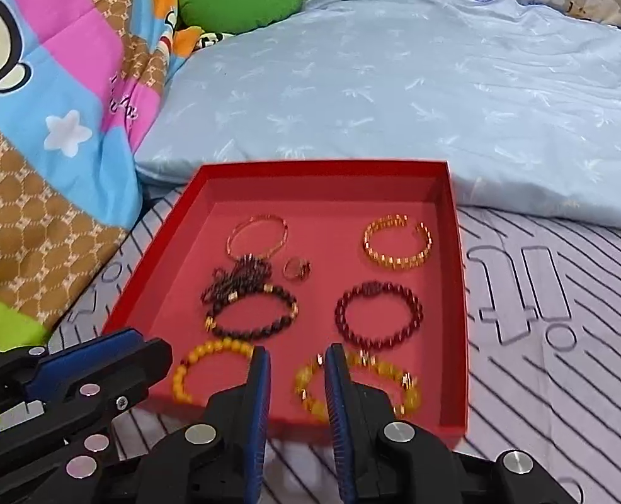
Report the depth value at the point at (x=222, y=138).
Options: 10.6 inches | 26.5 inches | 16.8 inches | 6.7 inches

16.8 inches

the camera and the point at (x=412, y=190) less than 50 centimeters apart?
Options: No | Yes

Yes

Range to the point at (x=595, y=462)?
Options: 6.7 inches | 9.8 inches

6.7 inches

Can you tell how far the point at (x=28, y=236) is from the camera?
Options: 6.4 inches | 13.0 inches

13.0 inches

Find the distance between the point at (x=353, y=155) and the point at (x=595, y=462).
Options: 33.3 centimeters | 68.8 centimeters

33.3 centimeters

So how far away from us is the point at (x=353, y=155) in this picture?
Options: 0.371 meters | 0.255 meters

0.371 meters

